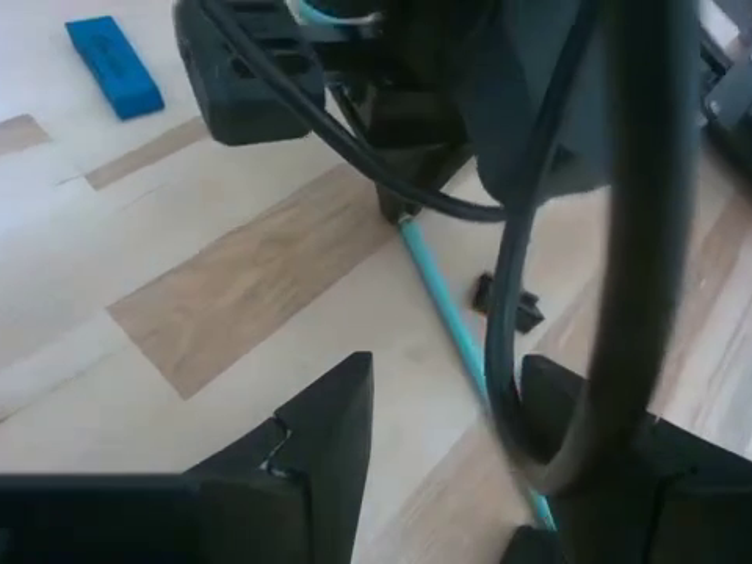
(1) How far are you from the small blue eraser at pixel [102, 44]? Measure from the fingertips.
(A) 12.8 centimeters
(B) 22.0 centimeters
Solution: (B) 22.0 centimeters
